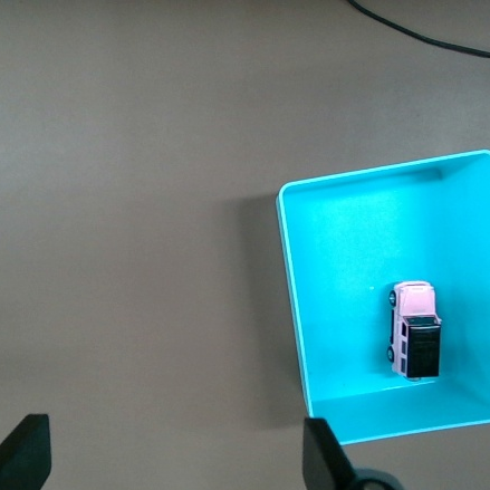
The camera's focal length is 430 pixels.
[request] How far are the gripper fingertips from the pink jeep toy? Report lengths in meters. A rough figure will do.
[reply] 0.44
